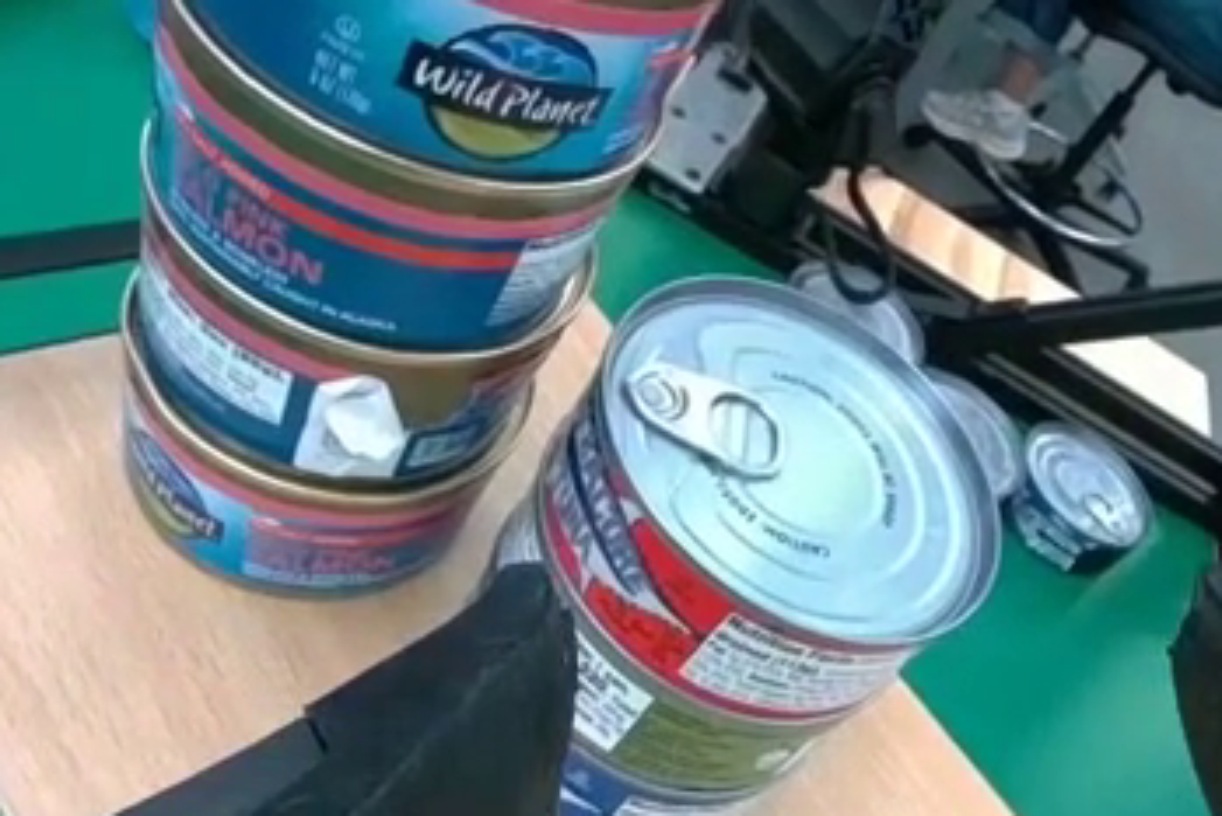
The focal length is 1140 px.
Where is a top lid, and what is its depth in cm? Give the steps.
Location: (793, 450)
Opposite edges: (618, 340), (985, 591)
Span in the image = sqrt((985 - 618)**2 + (591 - 340)**2) = 445 px
Physical span ~ 8.2 cm
Depth = focal length * physical span / span in the image = 1140 * 8.2 / 445 = 21.0 cm
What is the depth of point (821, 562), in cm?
19.6
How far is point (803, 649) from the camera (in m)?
0.191
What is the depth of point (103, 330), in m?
0.272
